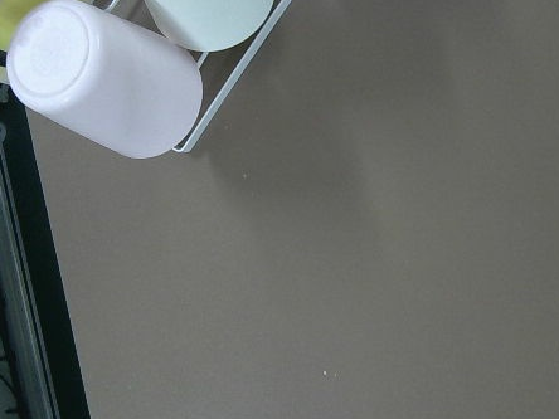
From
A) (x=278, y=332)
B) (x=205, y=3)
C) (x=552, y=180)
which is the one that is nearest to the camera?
(x=205, y=3)

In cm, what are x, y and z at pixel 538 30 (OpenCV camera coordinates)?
(17.3, -11.9, 37.8)

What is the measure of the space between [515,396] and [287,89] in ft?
0.872

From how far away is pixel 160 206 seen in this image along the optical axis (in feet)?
1.471

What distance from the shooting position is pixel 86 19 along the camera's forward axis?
0.278 meters

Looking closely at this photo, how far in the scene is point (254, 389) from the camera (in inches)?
17.33

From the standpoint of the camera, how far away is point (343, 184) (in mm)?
415

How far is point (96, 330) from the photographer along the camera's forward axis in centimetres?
46.7

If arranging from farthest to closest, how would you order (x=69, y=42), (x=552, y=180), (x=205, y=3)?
(x=552, y=180) > (x=205, y=3) > (x=69, y=42)

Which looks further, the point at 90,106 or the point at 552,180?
the point at 552,180

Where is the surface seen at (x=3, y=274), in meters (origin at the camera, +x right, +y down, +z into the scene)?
(-0.589, 0.139, 1.293)

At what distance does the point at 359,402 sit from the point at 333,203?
0.143 metres

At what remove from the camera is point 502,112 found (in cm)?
38.6

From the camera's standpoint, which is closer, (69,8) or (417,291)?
(69,8)

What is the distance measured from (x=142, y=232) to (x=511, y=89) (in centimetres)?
28.6

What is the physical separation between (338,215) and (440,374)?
5.16 inches

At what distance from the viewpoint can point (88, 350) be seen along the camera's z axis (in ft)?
1.540

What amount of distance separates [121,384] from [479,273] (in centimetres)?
28.2

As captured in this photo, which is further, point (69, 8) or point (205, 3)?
point (205, 3)

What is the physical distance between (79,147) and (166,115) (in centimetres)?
16.2

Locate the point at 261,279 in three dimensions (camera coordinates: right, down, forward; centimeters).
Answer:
(-1.3, 5.2, 43.4)

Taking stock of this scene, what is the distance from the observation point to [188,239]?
1.460 feet

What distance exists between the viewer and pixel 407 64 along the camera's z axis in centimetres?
39.9
